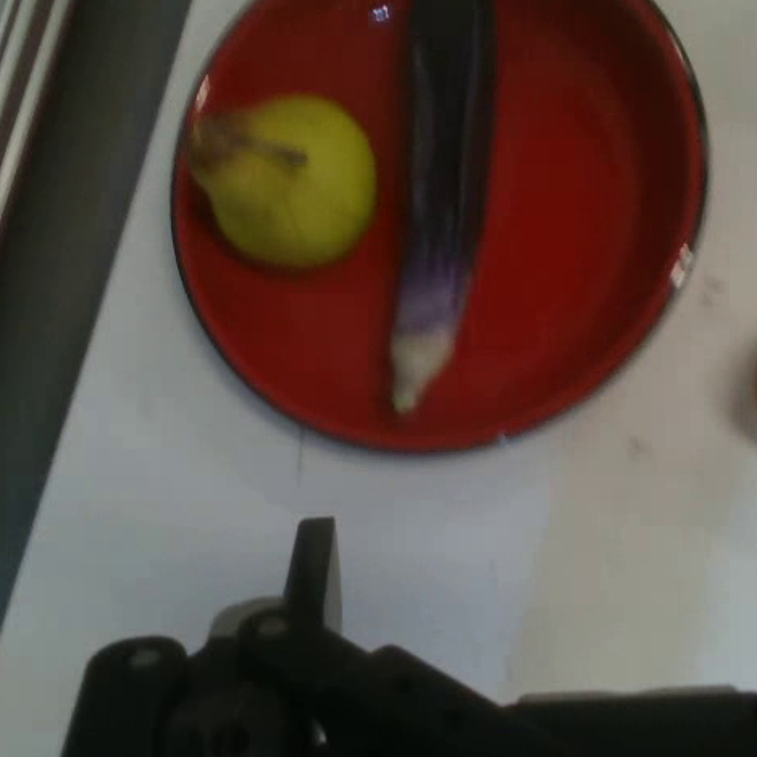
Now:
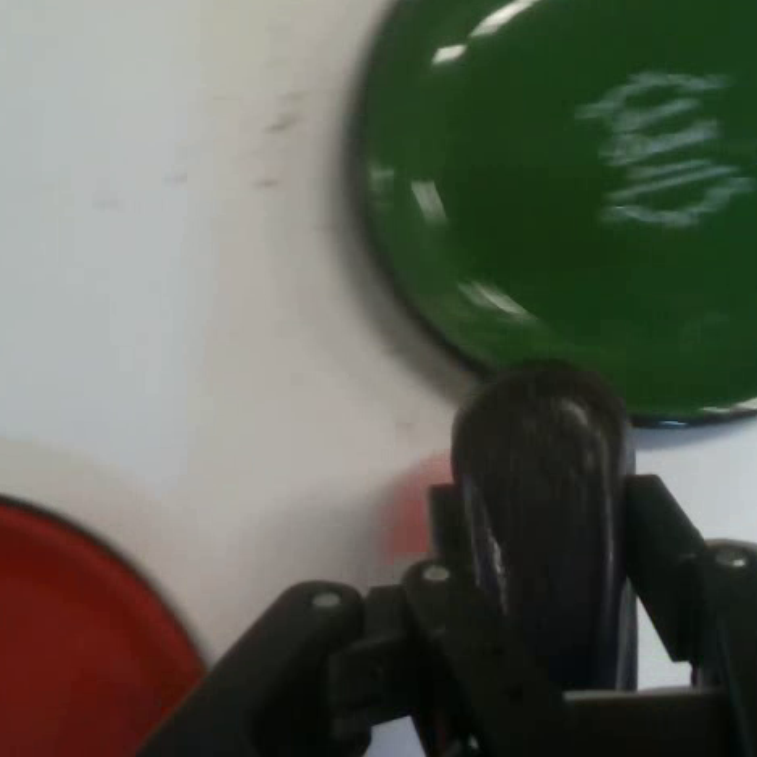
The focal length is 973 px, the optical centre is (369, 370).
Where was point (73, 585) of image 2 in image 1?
[574, 21]
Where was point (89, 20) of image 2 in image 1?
out of view
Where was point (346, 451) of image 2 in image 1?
out of view
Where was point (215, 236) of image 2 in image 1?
out of view
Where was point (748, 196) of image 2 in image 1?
out of view
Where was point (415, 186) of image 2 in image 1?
out of view
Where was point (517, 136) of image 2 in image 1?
out of view
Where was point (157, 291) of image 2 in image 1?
out of view
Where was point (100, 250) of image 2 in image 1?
out of view
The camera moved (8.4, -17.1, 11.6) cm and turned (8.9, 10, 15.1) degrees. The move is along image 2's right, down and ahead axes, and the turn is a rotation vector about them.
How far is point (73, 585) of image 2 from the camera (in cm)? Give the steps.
In image 1: (574, 21)
Lens distortion: small
Corrected for the turn = (574, 21) rotated by (-8.9, -10, -15.1) degrees = (325, 169)
Parallax in y = 169 - 585 = -416 px
Pixels from centre = 169 - 370 = -201 px
Depth = (focal length * move down - pixels from centre * move ahead) / parallax = (973 * (-17.1) - (-201) * 11.6) / (-416) = (-16638.3 - (-2331.6)) / (-416) = -14306.7 / (-416) = 34.4 cm
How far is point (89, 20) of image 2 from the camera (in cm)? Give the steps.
In image 1: out of view, so can't triangulate
Depth by eye: about 41.6 cm
